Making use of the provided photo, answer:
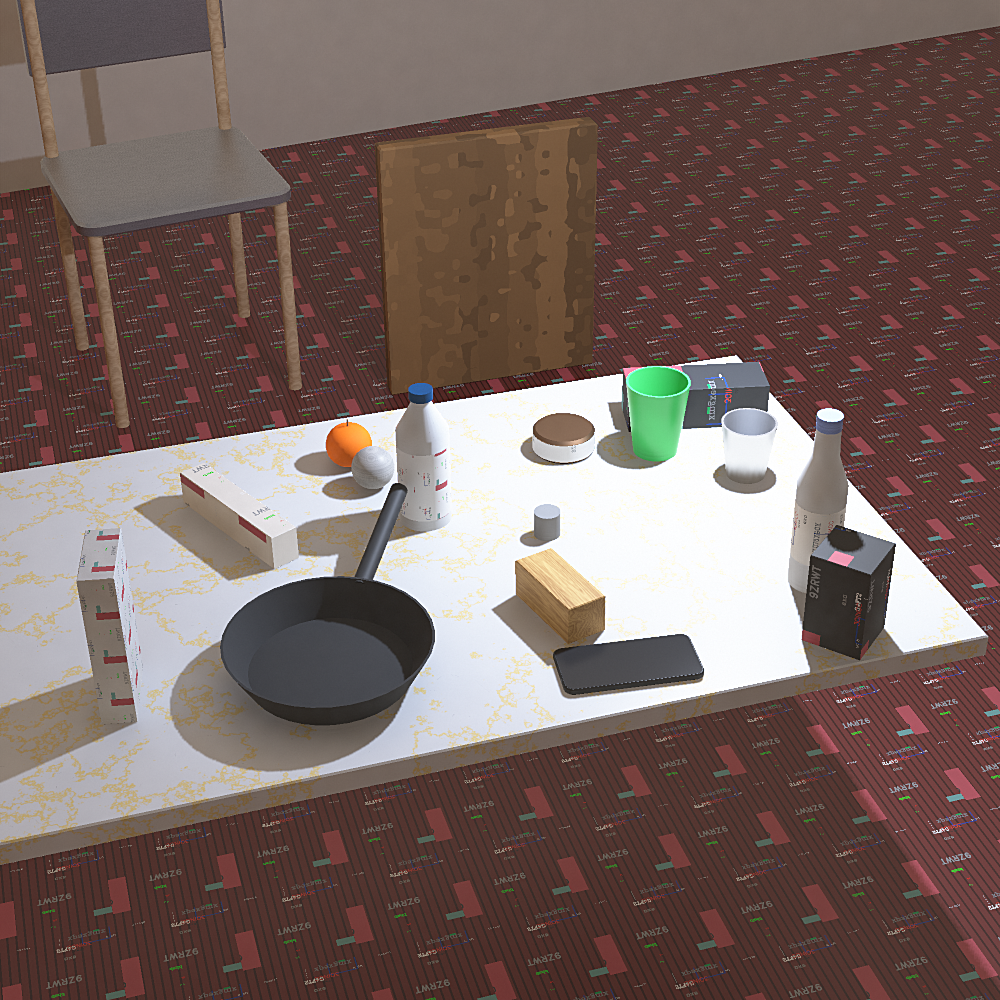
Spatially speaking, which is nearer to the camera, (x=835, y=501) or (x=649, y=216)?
(x=835, y=501)

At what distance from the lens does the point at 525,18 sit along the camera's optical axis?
5.02m

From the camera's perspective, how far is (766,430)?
226.6cm

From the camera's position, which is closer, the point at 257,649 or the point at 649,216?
the point at 257,649

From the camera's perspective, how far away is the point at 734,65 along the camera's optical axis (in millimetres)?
5403

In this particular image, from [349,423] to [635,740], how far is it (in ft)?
2.58

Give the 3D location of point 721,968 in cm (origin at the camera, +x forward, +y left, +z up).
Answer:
(234.9, -30.4, -64.2)

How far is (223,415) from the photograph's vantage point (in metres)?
3.63

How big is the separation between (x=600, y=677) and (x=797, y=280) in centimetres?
242.4

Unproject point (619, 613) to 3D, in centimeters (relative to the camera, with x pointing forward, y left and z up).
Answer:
(202.6, -14.1, -13.4)

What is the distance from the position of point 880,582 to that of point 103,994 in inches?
46.94

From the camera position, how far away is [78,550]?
7.046 feet

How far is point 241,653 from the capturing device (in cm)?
194.0

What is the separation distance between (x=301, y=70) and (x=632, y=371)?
2.74 m

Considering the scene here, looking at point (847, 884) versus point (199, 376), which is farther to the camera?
point (199, 376)

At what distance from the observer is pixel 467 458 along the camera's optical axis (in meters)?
2.32

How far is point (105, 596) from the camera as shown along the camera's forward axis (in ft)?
5.83
